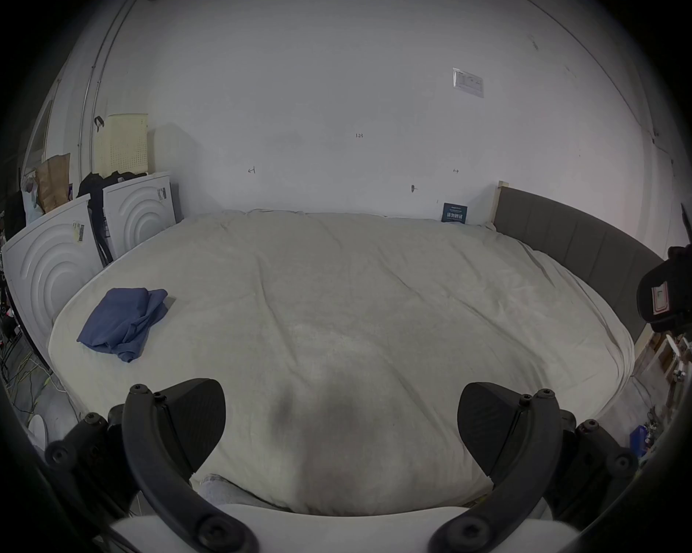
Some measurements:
1. Please report the distance between the lens and the surface at (451, 176).
approx. 1090 mm
2. Find the distance between the surface at (340, 258) and the camera.
approx. 587 mm
3. At what distance from the camera does the surface at (340, 258) appear?
approx. 582 mm
4. Going by depth from the camera, is the surface at (473, 410) the nearer one relative to the surface at (271, 362)?
yes
